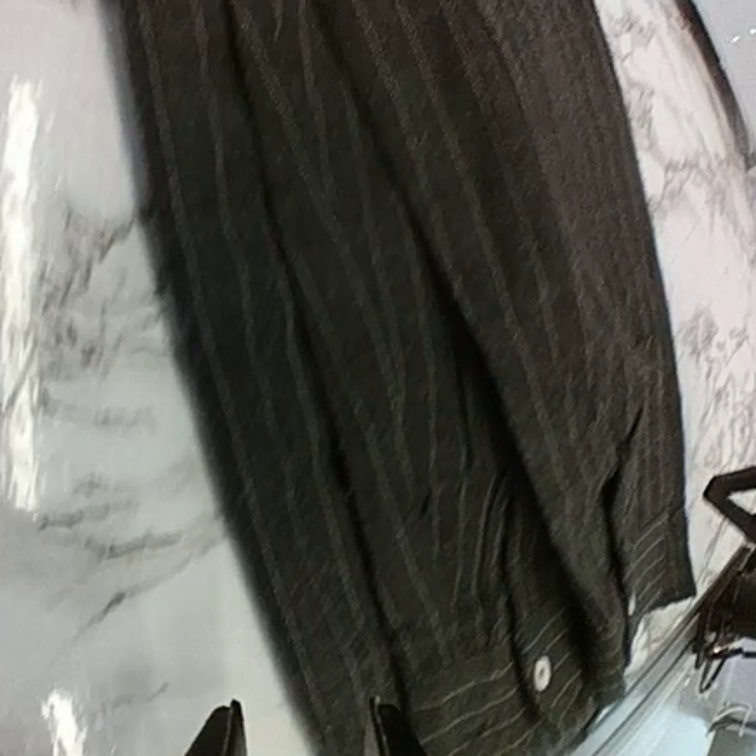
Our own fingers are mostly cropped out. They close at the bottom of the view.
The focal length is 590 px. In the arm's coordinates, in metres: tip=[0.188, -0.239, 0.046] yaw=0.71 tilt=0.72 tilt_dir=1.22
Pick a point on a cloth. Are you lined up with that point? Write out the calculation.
Cloth: pixel (411, 273)
Going straight down, the gripper lands at: (202, 652)
Error right in the picture ≈ 0.056 m
Error up in the picture ≈ 0.085 m
Picture right, in the arm's axes = (cos(yaw), sin(yaw)) = (cos(0.71), sin(0.71)) = (0.758, 0.652)
Picture up, in the arm's axes = (-sin(yaw), cos(yaw)) = (-0.652, 0.758)
Move = error right × picture right + error up × picture up = 0.056 × (0.758, 0.652) + 0.085 × (-0.652, 0.758) = (-0.013, 0.101) m
Target = tip + move = (0.188, -0.239) + (-0.013, 0.101) = (0.175, -0.138) m
Distance to move = √((-0.013)² + 0.101²) = 0.102 m
Lined up (within 0.02 m)? 0.102 ≥ 0.02, so no
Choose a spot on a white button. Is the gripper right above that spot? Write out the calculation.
White button: pixel (541, 671)
Going straight down, the gripper lands at: (202, 652)
Error right in the picture ≈ 0.125 m
Error up in the picture ≈ -0.048 m
Picture right, in the arm's axes = (cos(yaw), sin(yaw)) = (cos(0.71), sin(0.71)) = (0.758, 0.652)
Picture up, in the arm's axes = (-sin(yaw), cos(yaw)) = (-0.652, 0.758)
Move = error right × picture right + error up × picture up = 0.125 × (0.758, 0.652) + (-0.048) × (-0.652, 0.758) = (0.126, 0.045) m
Target = tip + move = (0.188, -0.239) + (0.126, 0.045) = (0.314, -0.194) m
Distance to move = √(0.126² + 0.045²) = 0.134 m
Lined up (within 0.02 m)? 0.134 ≥ 0.02, so no
